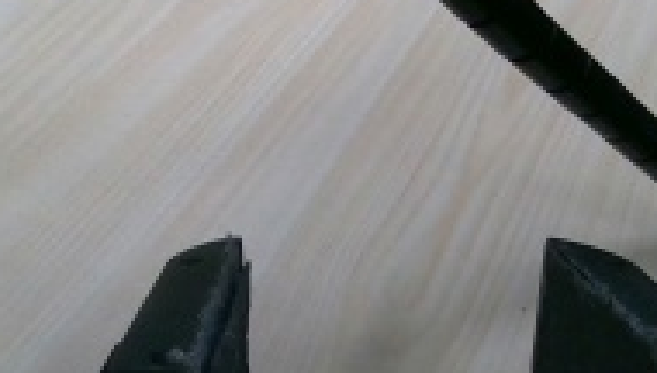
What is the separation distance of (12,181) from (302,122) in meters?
0.086

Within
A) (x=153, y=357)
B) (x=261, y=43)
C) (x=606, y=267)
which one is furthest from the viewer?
(x=261, y=43)

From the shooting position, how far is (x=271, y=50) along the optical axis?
260 mm

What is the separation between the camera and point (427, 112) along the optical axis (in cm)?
24.7

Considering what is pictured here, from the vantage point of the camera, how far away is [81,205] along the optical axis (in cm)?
20.0

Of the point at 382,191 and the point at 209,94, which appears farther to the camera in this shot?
the point at 209,94

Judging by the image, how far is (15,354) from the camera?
0.166 meters

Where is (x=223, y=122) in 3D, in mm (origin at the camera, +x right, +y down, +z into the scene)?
(-32, -19, 230)

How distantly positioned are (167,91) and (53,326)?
0.298ft

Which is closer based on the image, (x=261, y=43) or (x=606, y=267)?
(x=606, y=267)

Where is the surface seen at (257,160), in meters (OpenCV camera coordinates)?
(-0.021, -0.007, 0.221)

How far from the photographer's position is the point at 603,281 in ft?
0.294

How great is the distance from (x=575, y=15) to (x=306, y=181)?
0.490 ft

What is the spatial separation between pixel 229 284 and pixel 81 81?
164 millimetres

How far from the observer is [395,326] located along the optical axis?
7.28 inches

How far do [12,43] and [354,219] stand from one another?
0.418 feet

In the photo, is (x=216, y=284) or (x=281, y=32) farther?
(x=281, y=32)

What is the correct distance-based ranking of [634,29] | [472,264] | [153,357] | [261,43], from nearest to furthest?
1. [153,357]
2. [472,264]
3. [261,43]
4. [634,29]

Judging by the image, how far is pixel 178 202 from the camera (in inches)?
8.08

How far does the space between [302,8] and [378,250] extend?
0.115 metres

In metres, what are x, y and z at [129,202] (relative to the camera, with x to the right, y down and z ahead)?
(-0.054, 0.004, 0.203)

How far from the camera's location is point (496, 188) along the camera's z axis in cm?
22.5

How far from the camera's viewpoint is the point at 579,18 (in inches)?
11.85
